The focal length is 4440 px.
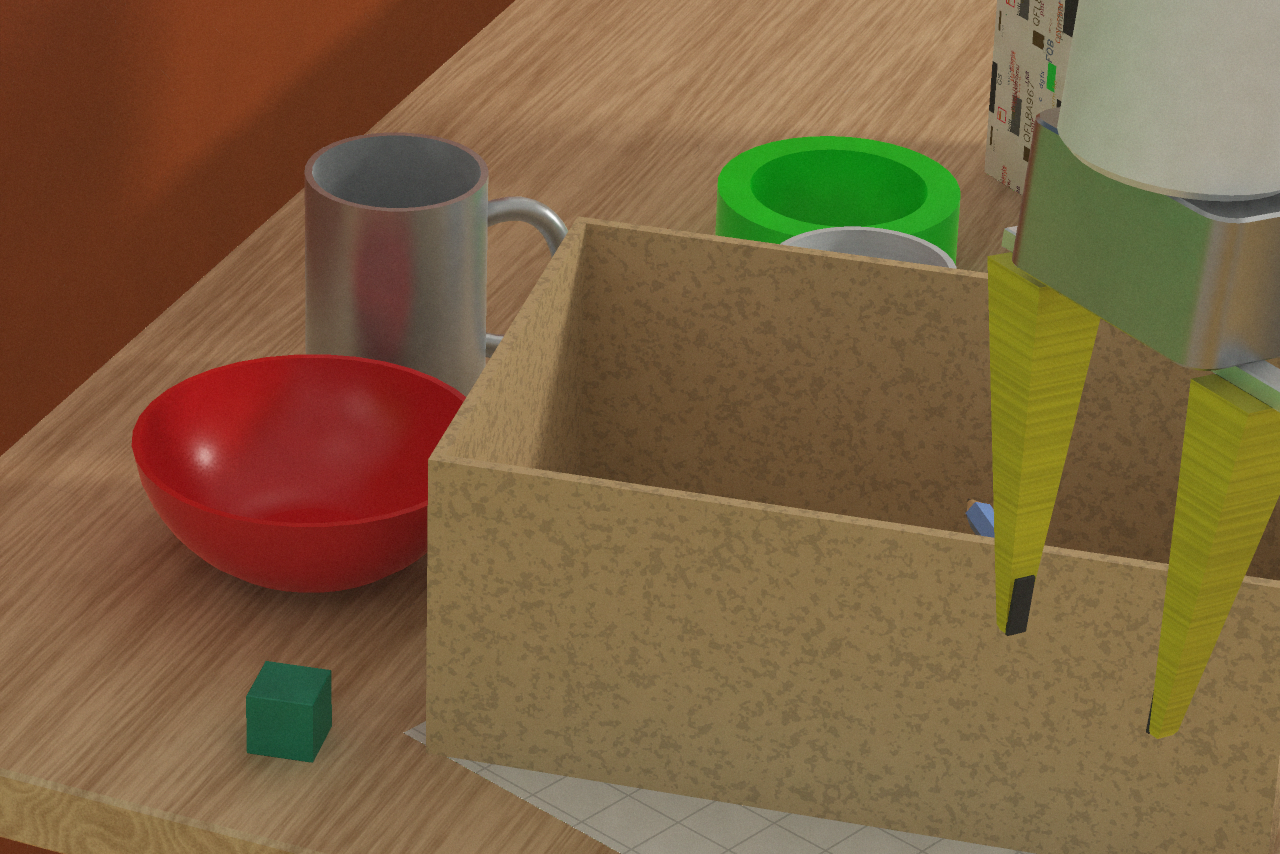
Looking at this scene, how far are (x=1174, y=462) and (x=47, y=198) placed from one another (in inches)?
22.47

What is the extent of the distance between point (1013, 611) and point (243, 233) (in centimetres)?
99.5

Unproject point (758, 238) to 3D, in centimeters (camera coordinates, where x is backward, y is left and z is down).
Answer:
(-186.5, -5.0, -7.9)

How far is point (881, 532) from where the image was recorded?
1.497 metres

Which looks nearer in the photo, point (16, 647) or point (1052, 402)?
point (1052, 402)

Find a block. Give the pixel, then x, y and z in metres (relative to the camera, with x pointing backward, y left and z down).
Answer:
(289, 711), at (-1.569, 0.124, 0.101)

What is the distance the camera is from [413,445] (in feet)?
5.685

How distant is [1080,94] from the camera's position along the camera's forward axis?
1151 mm

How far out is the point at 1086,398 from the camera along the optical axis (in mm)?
1675

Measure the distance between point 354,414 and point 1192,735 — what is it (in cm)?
39.9

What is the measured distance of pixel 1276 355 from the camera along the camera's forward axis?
1165 mm

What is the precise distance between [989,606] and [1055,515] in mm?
208

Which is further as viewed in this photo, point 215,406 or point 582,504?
point 215,406

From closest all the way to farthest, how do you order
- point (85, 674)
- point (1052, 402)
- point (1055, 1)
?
1. point (1052, 402)
2. point (85, 674)
3. point (1055, 1)

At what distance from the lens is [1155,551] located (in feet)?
5.573

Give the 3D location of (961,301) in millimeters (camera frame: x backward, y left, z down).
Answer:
(-1669, -121, -47)

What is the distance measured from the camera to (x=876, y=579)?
4.940 feet

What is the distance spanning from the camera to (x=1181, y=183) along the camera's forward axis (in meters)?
1.139
